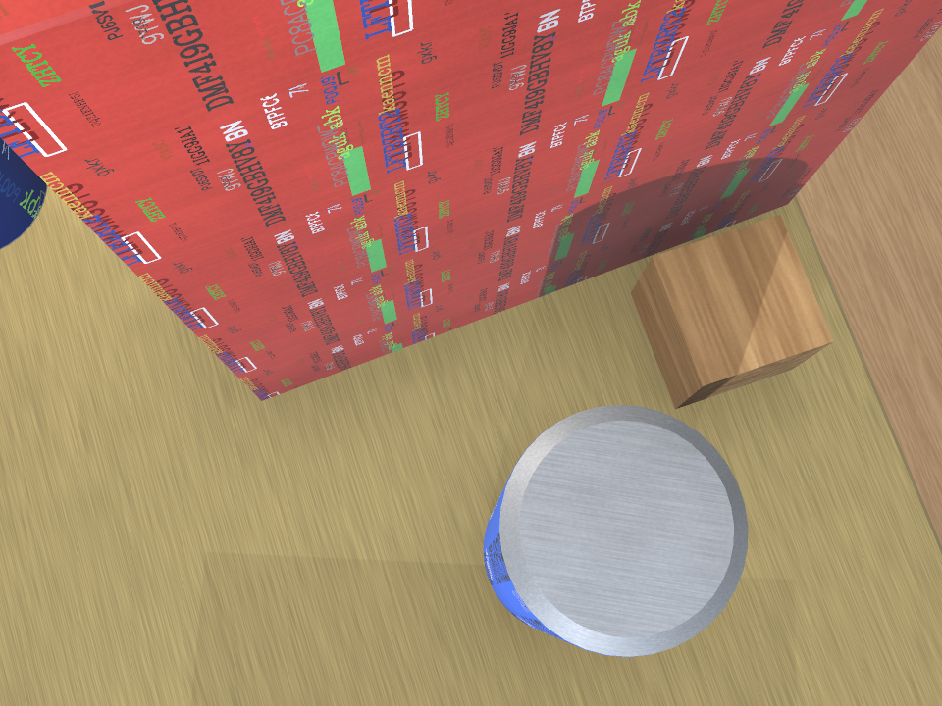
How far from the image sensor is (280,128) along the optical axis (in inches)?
7.38

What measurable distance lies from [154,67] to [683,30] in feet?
0.341

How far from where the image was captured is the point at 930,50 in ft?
4.340

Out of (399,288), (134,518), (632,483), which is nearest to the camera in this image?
(632,483)

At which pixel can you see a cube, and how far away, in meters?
(729, 311), 0.338 meters

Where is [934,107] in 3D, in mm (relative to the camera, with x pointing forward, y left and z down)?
(1307, -543, -288)

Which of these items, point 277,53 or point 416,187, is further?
point 416,187

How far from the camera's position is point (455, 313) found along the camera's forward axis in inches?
14.09

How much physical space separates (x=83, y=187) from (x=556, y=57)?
0.085 metres

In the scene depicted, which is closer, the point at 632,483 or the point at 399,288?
the point at 632,483

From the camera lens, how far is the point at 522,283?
13.95 inches

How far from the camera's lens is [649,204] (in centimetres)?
32.1

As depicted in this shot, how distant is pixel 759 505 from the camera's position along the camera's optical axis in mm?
369

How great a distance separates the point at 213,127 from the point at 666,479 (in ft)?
0.388

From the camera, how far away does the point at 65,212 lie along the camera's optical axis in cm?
38.6

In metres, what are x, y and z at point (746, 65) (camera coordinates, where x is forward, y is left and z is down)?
(0.243, -0.060, -0.063)

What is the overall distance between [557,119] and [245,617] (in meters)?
0.205

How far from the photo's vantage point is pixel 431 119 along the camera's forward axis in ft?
0.679
